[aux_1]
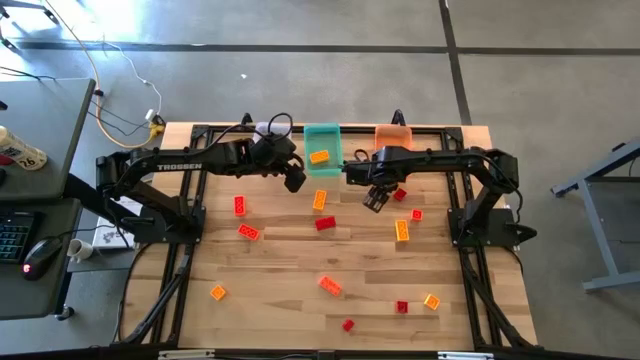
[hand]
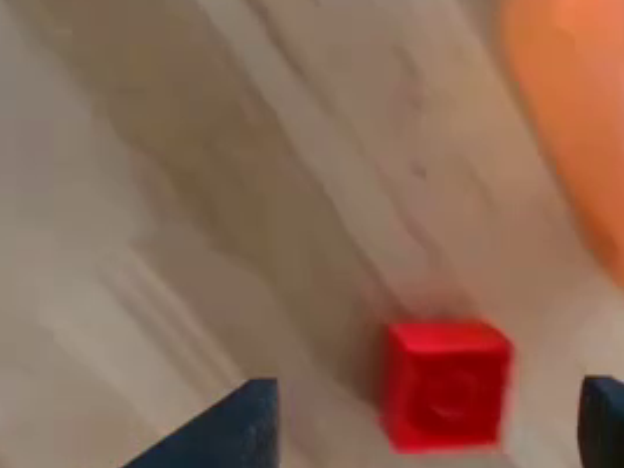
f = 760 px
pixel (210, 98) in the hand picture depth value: 191 millimetres
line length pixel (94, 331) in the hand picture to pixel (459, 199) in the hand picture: 106 millimetres
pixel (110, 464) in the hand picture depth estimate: 209 millimetres
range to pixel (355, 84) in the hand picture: 199 millimetres
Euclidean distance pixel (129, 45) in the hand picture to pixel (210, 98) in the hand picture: 22 millimetres
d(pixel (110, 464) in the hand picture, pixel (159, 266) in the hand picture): 58 millimetres
